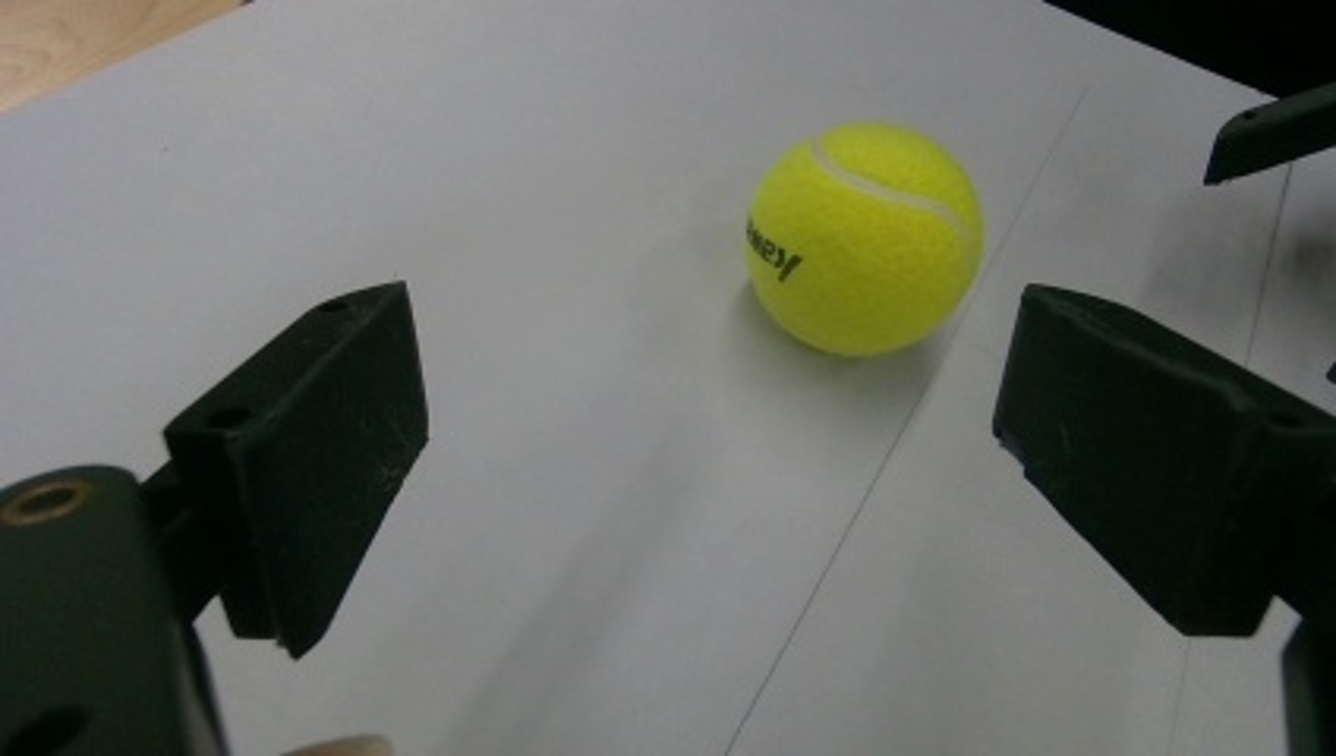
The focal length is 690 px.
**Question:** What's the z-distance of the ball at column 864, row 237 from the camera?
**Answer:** 171 mm.

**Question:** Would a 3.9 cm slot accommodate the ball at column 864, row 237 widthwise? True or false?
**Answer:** false

